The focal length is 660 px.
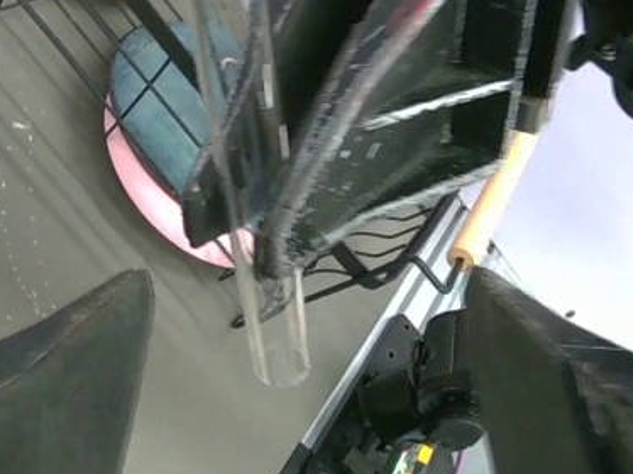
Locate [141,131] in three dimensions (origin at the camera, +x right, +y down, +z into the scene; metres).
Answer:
(-0.121, -0.073, 0.451)

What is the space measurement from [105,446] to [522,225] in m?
0.72

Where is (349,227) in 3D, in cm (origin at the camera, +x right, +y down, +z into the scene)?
(0.7, -0.2, 15.0)

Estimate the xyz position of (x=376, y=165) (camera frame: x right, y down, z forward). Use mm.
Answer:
(14, -16, 151)

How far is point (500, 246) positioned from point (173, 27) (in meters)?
0.47

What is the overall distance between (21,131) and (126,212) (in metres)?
0.09

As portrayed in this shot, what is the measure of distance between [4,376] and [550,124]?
68.7cm

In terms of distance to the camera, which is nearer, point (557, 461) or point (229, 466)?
point (557, 461)

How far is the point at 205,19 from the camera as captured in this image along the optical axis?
107mm

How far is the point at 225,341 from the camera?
1.655 ft

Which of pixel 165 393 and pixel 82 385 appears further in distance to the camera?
pixel 165 393

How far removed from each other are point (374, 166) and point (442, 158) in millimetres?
28

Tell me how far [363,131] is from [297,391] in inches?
16.45

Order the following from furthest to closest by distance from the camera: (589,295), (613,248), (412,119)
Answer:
(589,295)
(613,248)
(412,119)

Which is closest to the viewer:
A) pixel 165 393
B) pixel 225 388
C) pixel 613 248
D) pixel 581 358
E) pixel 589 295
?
pixel 581 358

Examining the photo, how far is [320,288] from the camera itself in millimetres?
580

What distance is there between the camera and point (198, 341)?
19.26 inches

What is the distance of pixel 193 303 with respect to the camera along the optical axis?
49.8cm

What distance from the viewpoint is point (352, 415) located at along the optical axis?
1.797ft

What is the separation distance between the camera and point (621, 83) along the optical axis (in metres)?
0.24

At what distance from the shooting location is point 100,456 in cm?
11.7

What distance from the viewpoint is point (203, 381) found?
479 mm

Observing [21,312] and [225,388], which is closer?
[21,312]
